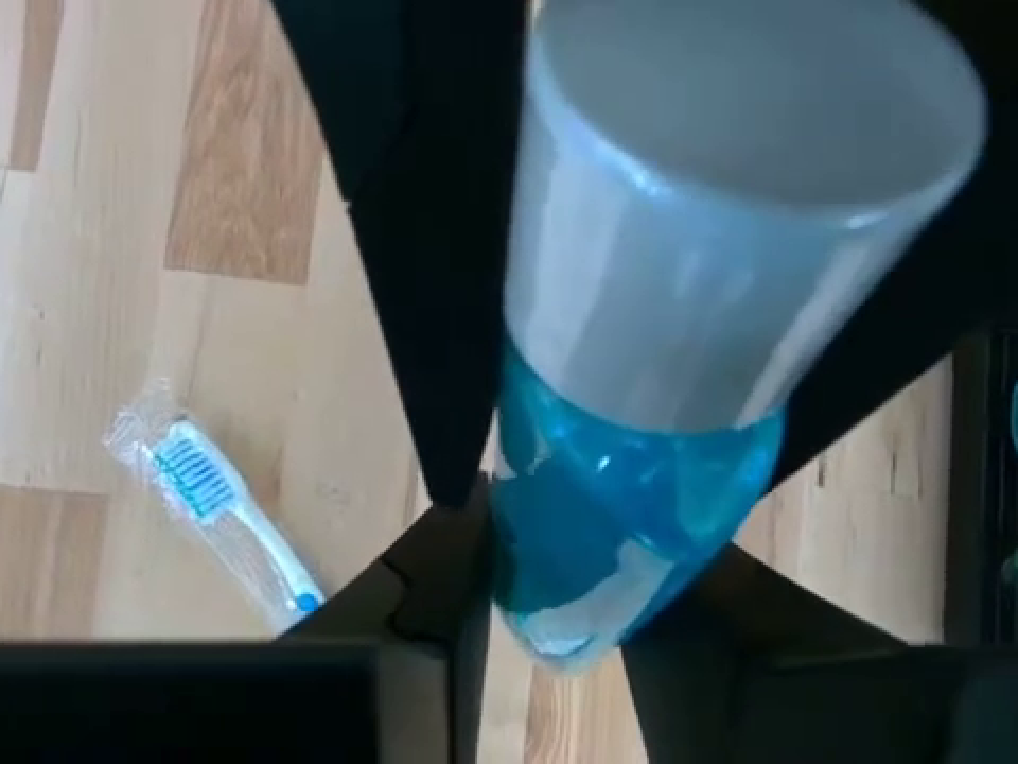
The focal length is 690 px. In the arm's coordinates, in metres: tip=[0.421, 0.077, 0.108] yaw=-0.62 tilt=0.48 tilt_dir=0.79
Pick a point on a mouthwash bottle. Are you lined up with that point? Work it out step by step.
Mouthwash bottle: at (753, 130)
Going straight down, the gripper lands at: (485, 482)
Gap right in the picture ≈ -0.002 m
Gap up in the picture ≈ 0.025 m
Picture right, in the arm's axes = (cos(yaw), sin(yaw)) = (cos(-0.62), sin(-0.62)) = (0.814, -0.581)
Picture up, in the arm's axes = (-sin(yaw), cos(yaw)) = (0.581, 0.814)
Move = gap right × picture right + gap up × picture up = -0.002 × (0.814, -0.581) + 0.025 × (0.581, 0.814) = (0.013, 0.022) m
Target = tip + move = (0.421, 0.077) + (0.013, 0.022) = (0.434, 0.099) m
Distance to move = √(0.013² + 0.022²) = 0.026 m
Lined up (within 0.02 m)? 0.026 ≥ 0.02, so no
